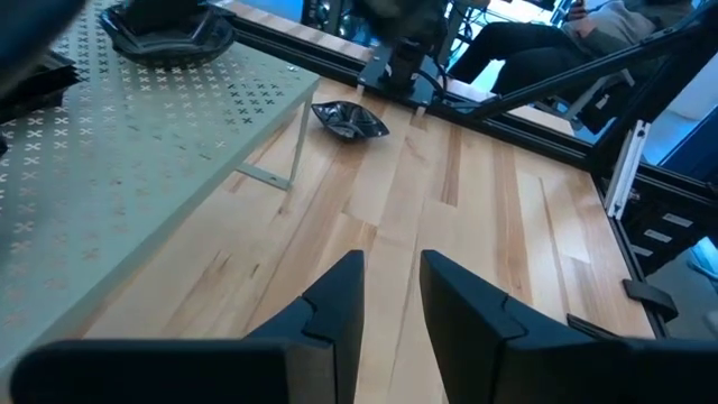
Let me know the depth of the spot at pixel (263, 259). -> 33.3 centimeters.
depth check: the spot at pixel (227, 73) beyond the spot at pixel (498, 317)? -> Yes.
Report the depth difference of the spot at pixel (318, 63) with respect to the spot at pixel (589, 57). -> -133.7 centimeters.
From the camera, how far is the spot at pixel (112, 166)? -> 18.9 centimeters.
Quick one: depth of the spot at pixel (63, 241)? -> 15.2 centimeters.
